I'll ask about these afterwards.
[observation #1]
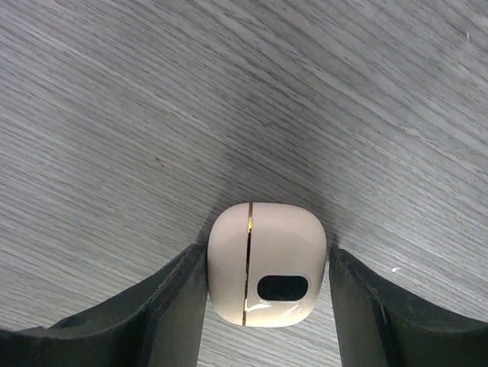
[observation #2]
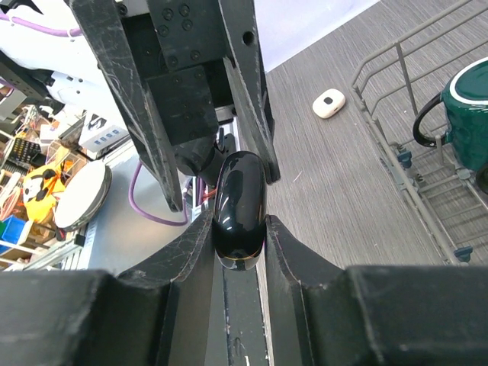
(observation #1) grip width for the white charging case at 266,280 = 42mm
